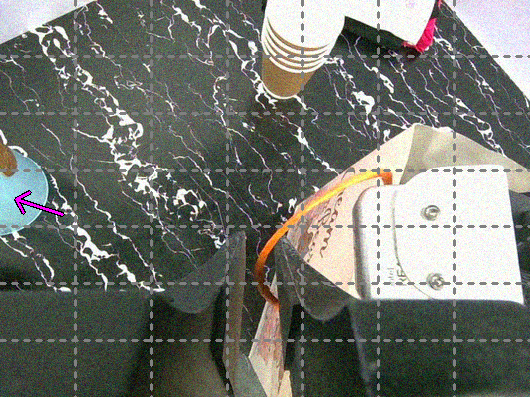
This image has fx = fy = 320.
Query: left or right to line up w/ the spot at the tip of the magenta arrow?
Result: left
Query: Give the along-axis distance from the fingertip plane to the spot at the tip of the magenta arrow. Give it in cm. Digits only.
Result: 14.7
